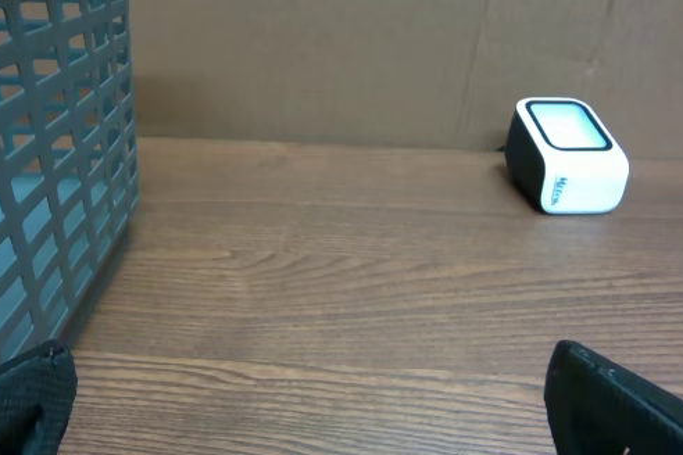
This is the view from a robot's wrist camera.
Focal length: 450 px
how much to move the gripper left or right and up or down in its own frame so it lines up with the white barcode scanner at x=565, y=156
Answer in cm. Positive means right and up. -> (+26.2, -8.0)
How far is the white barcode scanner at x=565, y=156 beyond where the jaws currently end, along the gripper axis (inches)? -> 13.9
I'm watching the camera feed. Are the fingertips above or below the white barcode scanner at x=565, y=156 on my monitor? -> below
